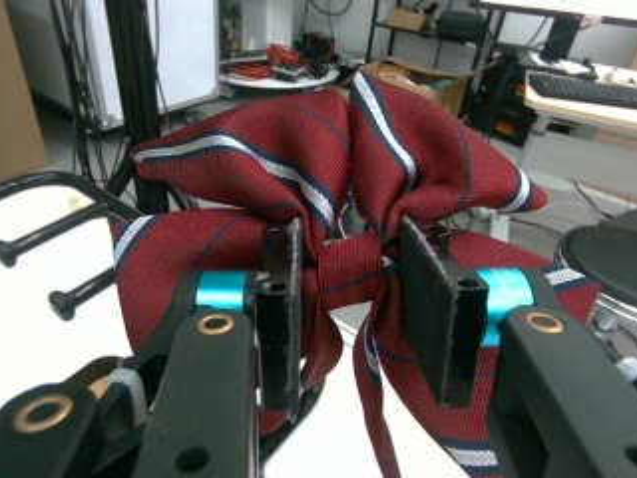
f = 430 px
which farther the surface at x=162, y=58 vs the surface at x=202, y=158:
the surface at x=162, y=58
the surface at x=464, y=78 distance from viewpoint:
225 cm
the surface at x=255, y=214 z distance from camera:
9 cm
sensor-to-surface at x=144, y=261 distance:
9 cm
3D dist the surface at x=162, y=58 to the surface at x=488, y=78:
171 cm
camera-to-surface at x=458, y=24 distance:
247 cm
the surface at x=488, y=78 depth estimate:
237 cm
